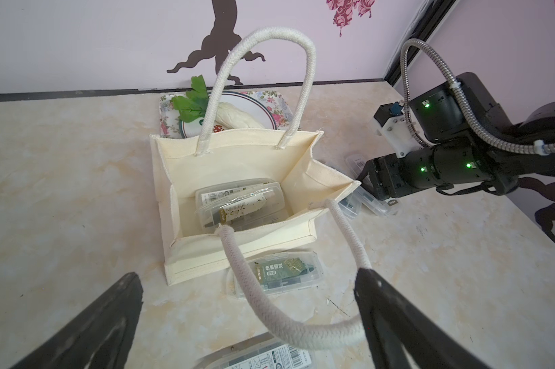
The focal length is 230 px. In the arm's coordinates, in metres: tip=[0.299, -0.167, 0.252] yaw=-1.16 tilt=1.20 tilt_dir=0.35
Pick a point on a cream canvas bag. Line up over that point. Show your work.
Cream canvas bag: at (235, 161)
Spot straight below the gripper: (213, 343)
Gap right in the image: about 0.009 m
Gap up in the image: about 0.193 m
Image right, in the arm's axes = (cos(yaw), sin(yaw)) = (cos(-1.16), sin(-1.16)) = (0.399, -0.917)
Image up, in the arm's axes = (-sin(yaw), cos(yaw)) = (0.917, 0.399)
Move = gap right * image right + gap up * image up = 0.009 * (0.399, -0.917) + 0.193 * (0.917, 0.399) = (0.181, 0.069) m
Target = tip + move = (0.299, -0.167) + (0.181, 0.069) = (0.480, -0.098) m
Length of the move = sqrt(0.181^2 + 0.069^2) = 0.194 m
Lined up before moving (within 0.02 m)? 0.194 >= 0.02, so no
